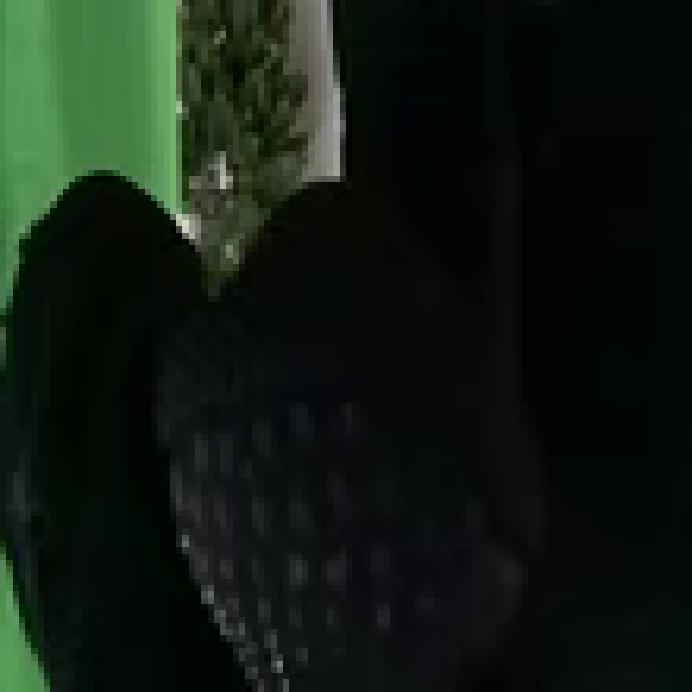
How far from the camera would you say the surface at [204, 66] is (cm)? 202.5 cm.
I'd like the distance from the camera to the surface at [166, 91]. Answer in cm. Depth: 141.0 cm.
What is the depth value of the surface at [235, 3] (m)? I'd say 2.034 m.
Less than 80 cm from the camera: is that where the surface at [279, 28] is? Nope
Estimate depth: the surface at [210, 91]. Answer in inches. Looks like 80.0 in.
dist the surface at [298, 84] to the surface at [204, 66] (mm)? Roughly 273 mm.
